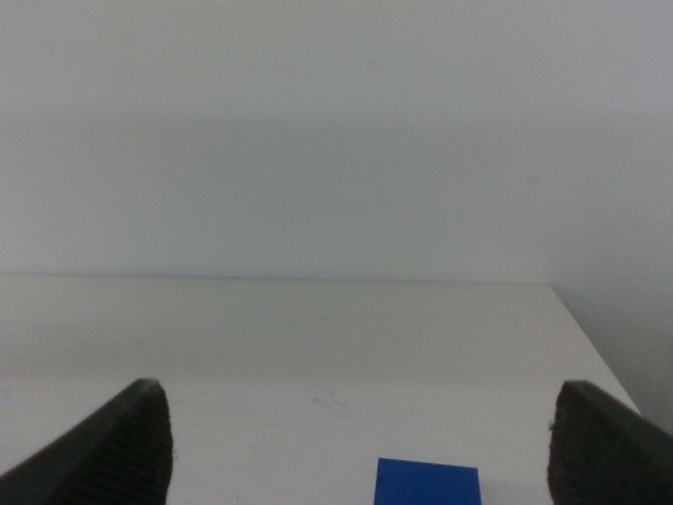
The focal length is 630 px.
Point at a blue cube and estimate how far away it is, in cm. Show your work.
Pixel: (429, 481)
Edges: (376, 481), (478, 481)
Apparent size = 478 - 376 = 102 px
Real size ~ 5.2 cm
Depth = focal length * real size / apparent size = 630 * 5.2 / 102 = 32.1 cm
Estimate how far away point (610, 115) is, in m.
0.597
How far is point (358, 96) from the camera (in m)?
0.601
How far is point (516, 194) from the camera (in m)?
0.627
